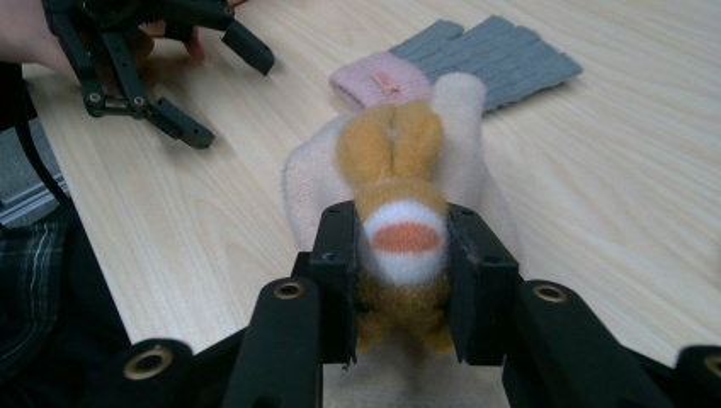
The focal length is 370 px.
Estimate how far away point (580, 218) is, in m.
0.206
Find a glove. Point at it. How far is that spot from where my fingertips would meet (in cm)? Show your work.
Where the fingertips would meet: pixel (389, 225), depth: about 11.2 cm
Glove: pixel (499, 51), depth: about 26.6 cm
Ahead = object depth - fingertip depth = 26.6 - 11.2 = 15.4 cm
Right of the fingertips: about 9.2 cm
Down from the fingertips: about -11.6 cm
Distance = sqrt(ahead^2 + right^2 + down^2) = sqrt(15.4^2 + 9.2^2 + (-11.6)^2) = 21.4 cm
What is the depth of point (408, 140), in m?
0.106
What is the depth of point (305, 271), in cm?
8.2
